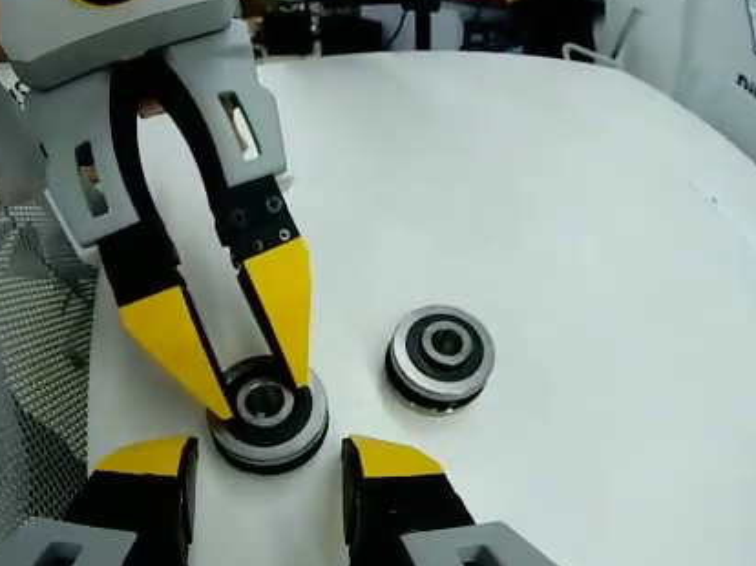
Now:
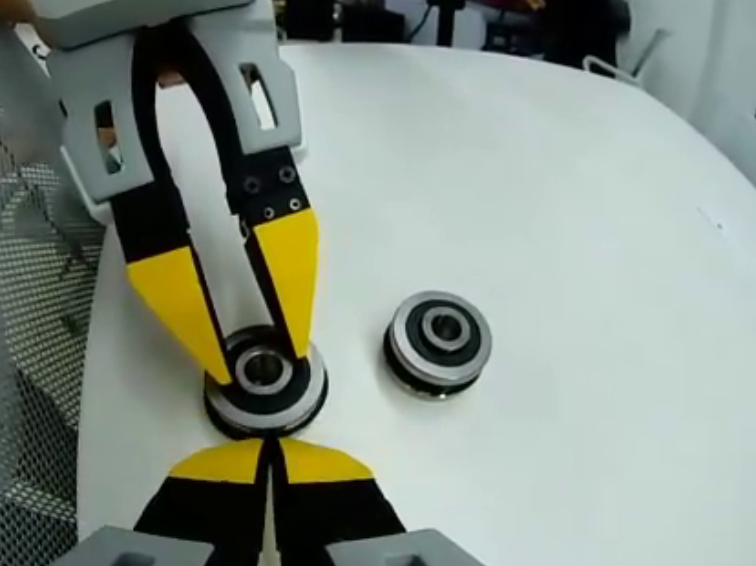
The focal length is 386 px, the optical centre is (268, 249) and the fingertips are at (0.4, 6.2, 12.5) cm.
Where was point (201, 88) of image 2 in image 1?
[182, 119]
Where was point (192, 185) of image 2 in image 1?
[180, 218]
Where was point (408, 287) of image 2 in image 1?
[405, 303]
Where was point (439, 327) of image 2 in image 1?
[439, 342]
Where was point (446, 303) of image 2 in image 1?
[446, 317]
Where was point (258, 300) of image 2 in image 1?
[255, 331]
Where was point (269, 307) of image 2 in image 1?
[266, 338]
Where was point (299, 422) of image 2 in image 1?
[305, 451]
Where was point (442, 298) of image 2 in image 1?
[442, 312]
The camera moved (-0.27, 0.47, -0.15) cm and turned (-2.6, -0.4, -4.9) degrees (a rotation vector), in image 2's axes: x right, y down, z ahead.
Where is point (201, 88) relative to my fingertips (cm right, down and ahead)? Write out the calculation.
Match in image 1: (182, 119)
Lens distortion: small
With the camera's turn undone = (182, 119) rotated by (2.6, 0.4, 4.9) degrees = (196, 92)
Shift in x = 196 - 201 = -5 px, too small to triangulate
Depth: about 13.1 cm
Right of the camera: about -2.4 cm
Down from the camera: about -5.9 cm
Offset = (right, down, depth) - fingertips = (-2.4, -5.9, 13.1) - (0.4, 6.2, 12.5) = (-2.8, -12.1, 0.6) cm
Would the fingertips close on that exact spot? no
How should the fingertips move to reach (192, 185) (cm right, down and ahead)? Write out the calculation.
Match in image 1: (180, 218)
Lens distortion: small
With the camera's turn undone = (180, 218) rotated by (2.6, 0.4, 4.9) degrees = (186, 193)
Shift in y = 193 - 185 = 8 px, too small to triangulate
Depth: about 24.3 cm
Right of the camera = (x - centre x) * depth / focal length = (192 - 268) * 24.3 / 386 = -4.8 cm
Down from the camera = (y - centre y) * depth / focal length = (185 - 249) * 24.3 / 386 = -4.0 cm
Offset = (right, down, depth) - fingertips = (-4.8, -4.0, 24.3) - (0.4, 6.2, 12.5) = (-5.2, -10.2, 11.8) cm
Would the fingertips close on that exact spot? no
